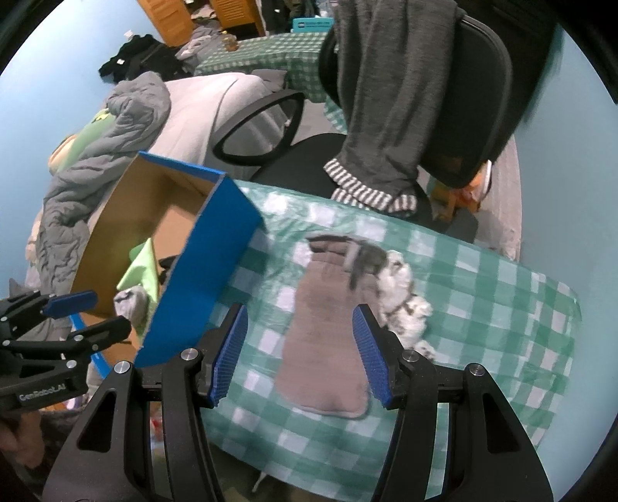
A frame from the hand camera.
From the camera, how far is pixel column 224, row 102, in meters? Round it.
It's 0.88 m away.
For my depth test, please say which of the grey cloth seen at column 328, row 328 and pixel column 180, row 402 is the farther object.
The grey cloth seen at column 328, row 328 is farther.
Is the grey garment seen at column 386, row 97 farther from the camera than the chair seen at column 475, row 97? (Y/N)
Y.
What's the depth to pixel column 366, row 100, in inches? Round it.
It's roughly 18 in from the lens.
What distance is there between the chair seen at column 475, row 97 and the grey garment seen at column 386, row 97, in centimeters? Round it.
Looks like 20 cm.
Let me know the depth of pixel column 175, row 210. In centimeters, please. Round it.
I'd say 38 cm.
